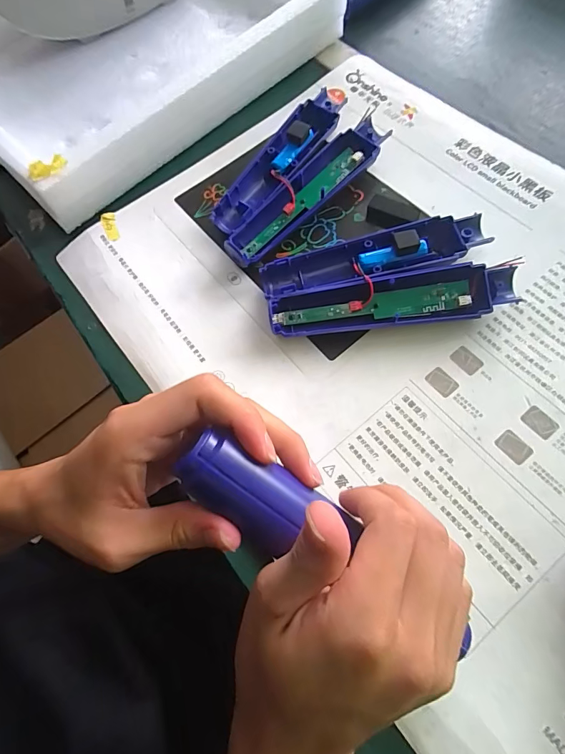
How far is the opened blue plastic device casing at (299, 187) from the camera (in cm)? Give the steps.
Edges: (236, 263), (390, 130)
Physical span ≈ 16.9 cm
Span in the image = √((390 − 236)² + (263 − 130)²) = 203 px
Focal length ≈ 400 px
Distance from the camera = focal length × physical span / span in the image = 400 × 16.9 / 203 = 33.3 cm
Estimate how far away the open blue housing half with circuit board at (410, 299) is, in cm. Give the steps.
Edges: (269, 312), (514, 286)
Physical span ≈ 17.9 cm
Span in the image = √((514 − 269)² + (312 − 286)²) = 246 px
Distance from the camera = focal length × physical span / span in the image = 400 × 17.9 / 246 = 29.1 cm
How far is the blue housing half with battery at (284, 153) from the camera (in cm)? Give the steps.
Edges: (332, 99), (219, 229)
Physical span ≈ 15.1 cm
Span in the image = √((332 − 219)² + (229 − 99)²) = 172 px
Distance from the camera = focal length × physical span / span in the image = 400 × 15.1 / 172 = 35.1 cm
